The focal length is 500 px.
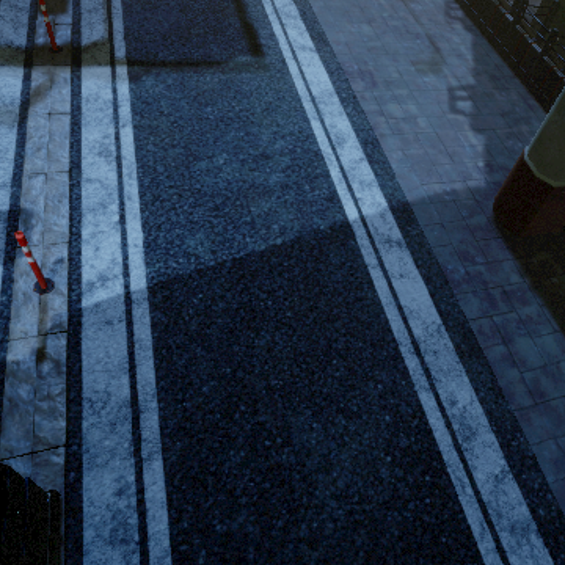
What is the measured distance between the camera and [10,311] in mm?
6098

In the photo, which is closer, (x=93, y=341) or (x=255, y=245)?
(x=93, y=341)

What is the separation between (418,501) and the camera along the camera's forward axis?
17.1 ft

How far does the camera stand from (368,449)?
5460mm

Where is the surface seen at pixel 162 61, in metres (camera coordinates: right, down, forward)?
(-2.06, -3.91, 8.95)

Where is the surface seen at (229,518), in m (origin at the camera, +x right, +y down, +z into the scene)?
(-0.44, 2.19, 5.05)

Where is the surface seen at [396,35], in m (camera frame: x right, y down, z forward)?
(2.53, -5.48, 10.44)

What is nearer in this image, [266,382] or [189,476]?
[189,476]

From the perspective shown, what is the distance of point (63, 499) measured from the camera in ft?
16.6

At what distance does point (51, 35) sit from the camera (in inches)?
336

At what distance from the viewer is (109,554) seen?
15.9ft

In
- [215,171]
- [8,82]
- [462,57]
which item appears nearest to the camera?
[215,171]

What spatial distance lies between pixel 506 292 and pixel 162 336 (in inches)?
180

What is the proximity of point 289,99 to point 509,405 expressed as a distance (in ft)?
20.1

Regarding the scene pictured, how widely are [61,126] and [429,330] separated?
604 cm

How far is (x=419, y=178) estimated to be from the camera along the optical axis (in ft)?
26.0

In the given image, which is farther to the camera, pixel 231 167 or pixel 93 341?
pixel 231 167

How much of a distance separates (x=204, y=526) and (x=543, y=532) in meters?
3.41

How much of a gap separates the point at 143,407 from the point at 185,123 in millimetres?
4576

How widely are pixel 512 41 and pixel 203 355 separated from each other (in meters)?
9.44

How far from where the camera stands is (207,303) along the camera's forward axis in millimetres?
6315

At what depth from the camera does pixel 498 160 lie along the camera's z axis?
8.37 meters

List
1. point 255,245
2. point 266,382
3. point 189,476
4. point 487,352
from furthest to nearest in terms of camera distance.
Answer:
point 255,245 → point 487,352 → point 266,382 → point 189,476
